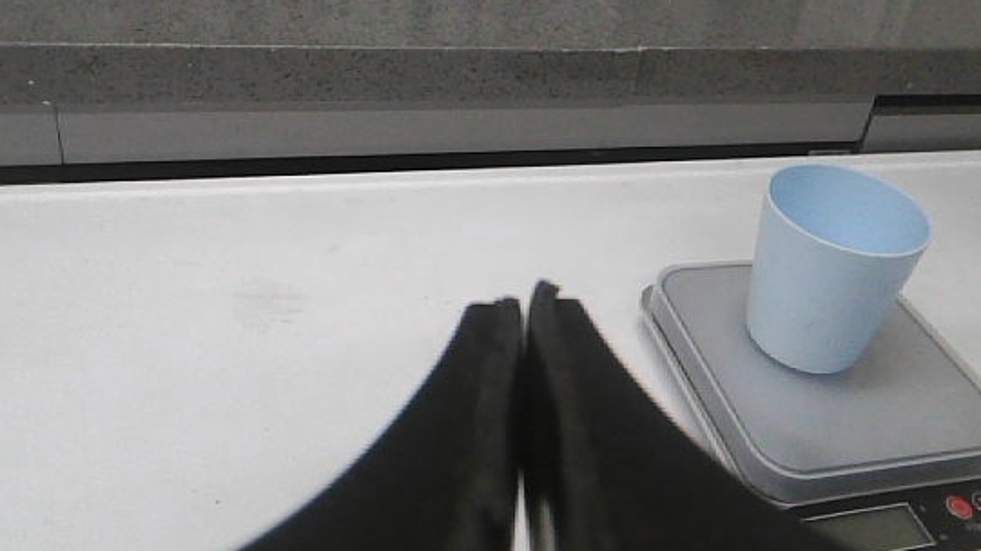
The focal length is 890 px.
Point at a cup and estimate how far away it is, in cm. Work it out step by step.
Location: (853, 231)
Opposite edges: (775, 357), (867, 174)
Size in pixels = √((867 - 775)² + (357 - 174)²) = 205 px
Actual size ≈ 10.2 cm
Distance from the camera = focal length · actual size / size in pixels = 890 · 10.2 / 205 = 44.3 cm
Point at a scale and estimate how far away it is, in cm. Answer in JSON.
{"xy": [889, 452], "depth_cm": 40.3}
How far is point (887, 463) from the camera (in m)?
0.397
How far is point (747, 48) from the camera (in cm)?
64.1
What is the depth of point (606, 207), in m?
0.614
